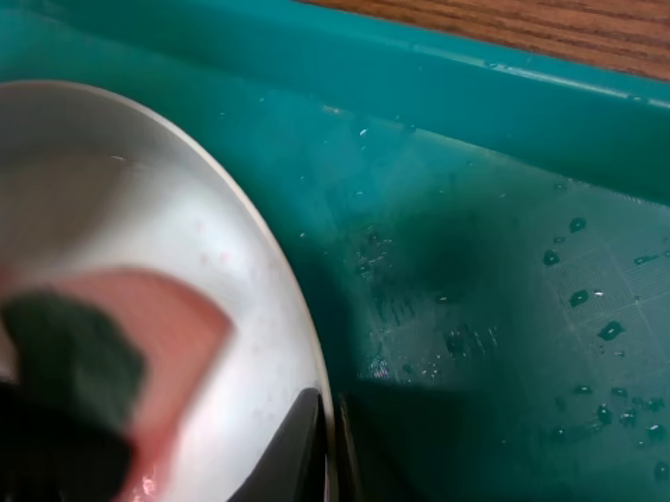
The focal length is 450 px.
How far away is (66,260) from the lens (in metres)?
0.132

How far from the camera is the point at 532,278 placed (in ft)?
0.314

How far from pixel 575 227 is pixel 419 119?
0.041m

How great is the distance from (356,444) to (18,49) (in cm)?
16.4

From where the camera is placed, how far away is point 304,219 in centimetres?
11.1

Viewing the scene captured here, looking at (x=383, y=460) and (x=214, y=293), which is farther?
(x=214, y=293)

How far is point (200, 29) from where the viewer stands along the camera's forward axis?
11.9cm

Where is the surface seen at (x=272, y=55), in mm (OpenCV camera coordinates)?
(-16, -49, 114)

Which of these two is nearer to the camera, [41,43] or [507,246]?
[507,246]

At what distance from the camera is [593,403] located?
0.090 metres

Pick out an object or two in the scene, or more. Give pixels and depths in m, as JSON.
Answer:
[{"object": "wet tray floor", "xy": [542, 321], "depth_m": 0.094}]

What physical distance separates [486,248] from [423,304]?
18 mm

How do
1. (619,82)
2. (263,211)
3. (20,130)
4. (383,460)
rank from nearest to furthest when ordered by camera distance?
(383,460) → (619,82) → (263,211) → (20,130)

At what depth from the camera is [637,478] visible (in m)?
0.086

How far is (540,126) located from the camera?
94mm

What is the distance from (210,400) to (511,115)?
0.318 ft

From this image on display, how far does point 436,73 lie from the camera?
9.7cm

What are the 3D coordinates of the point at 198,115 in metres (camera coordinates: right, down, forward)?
(-0.037, -0.037, 0.124)
